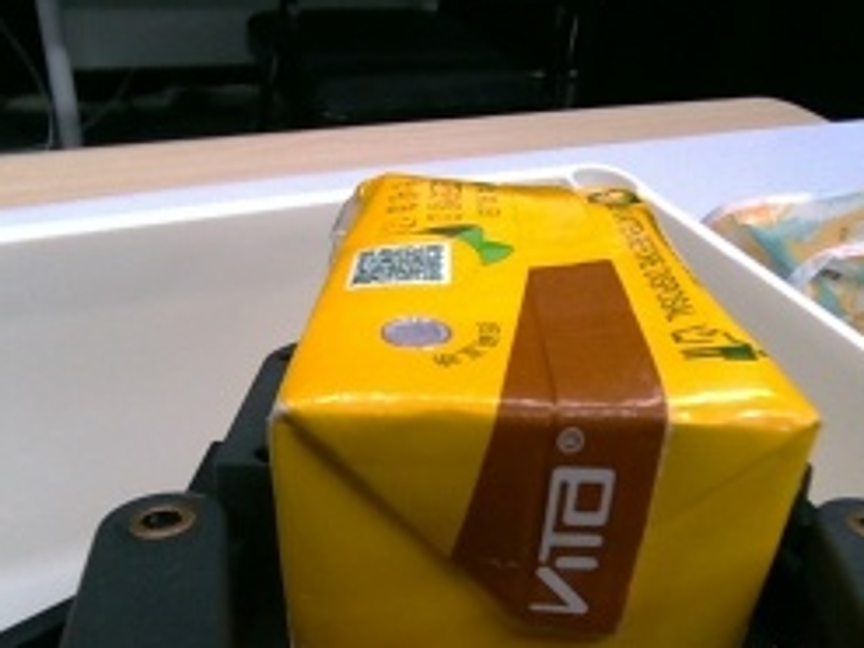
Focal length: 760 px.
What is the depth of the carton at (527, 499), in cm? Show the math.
Physical span ≈ 4.5 cm
Edges: (275, 460), (776, 538)
Apparent span = √((776 - 275)² + (538 - 460)²) = 507 px
Distance = focal length · physical span / apparent span = 760 · 4.5 / 507 = 6.7 cm
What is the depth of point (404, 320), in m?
0.07
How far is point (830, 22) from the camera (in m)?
1.21
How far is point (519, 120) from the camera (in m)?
0.44
